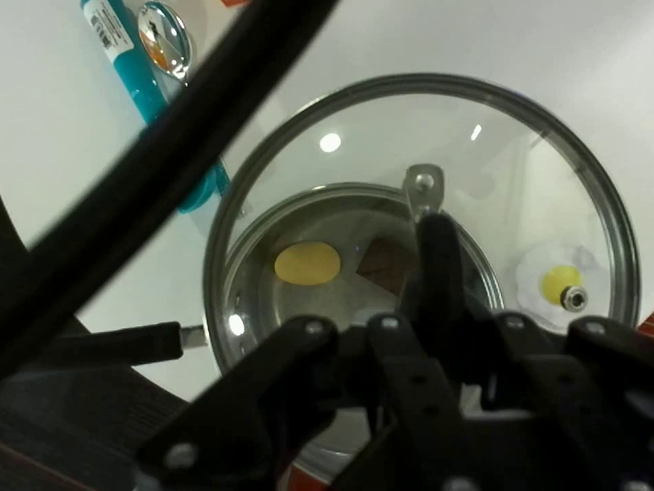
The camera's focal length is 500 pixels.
Operator: Could you check if the shiny metal spoon near [164, 37] is closer to the camera than 9 in? True or false?
Robot: false
Operator: is the spot at pixel [135, 33] behind the spot at pixel [99, 461] depth-wise
True or false?
Robot: false
Operator: Along the viewing direction, how far away is the spot at pixel [486, 118]?
Robot: 8.1 in
